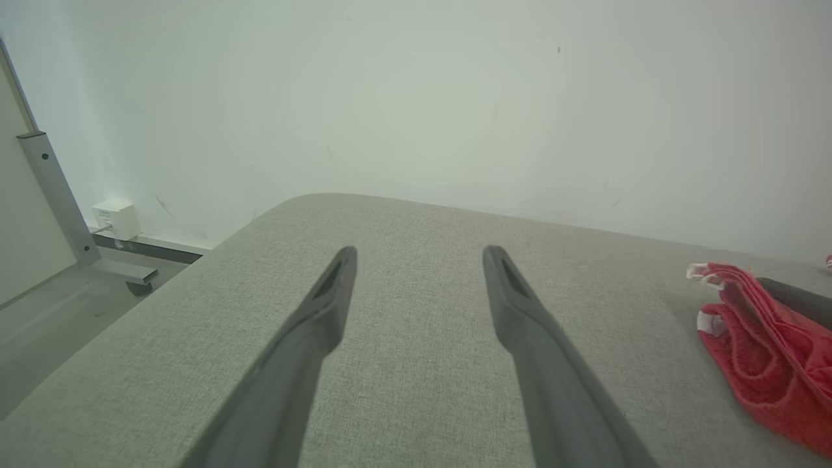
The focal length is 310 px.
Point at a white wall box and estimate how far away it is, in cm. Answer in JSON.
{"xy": [116, 218], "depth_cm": 81.0}
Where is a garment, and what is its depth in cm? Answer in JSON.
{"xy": [760, 351], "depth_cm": 21.8}
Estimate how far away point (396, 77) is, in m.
0.577
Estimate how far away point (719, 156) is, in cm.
54.5
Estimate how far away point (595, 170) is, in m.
0.593
